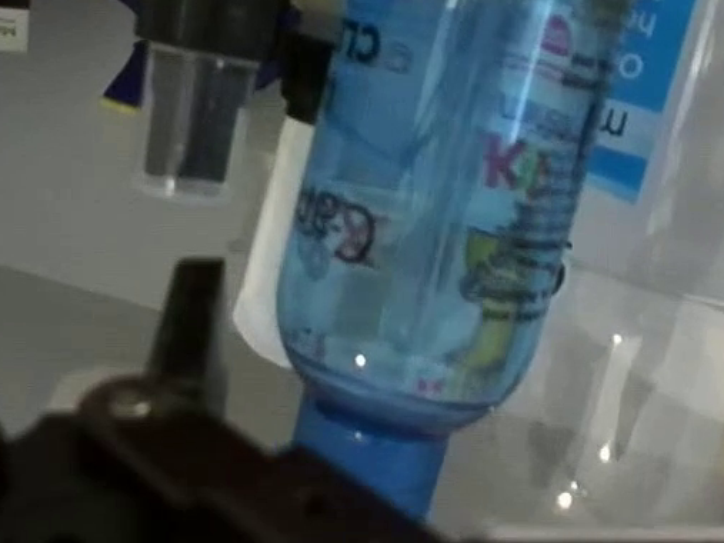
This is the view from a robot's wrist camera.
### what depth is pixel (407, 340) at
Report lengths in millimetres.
172 mm

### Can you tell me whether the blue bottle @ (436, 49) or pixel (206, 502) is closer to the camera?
Pixel (206, 502)

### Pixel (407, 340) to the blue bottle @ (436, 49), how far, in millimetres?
47 mm

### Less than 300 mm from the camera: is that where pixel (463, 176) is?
Yes

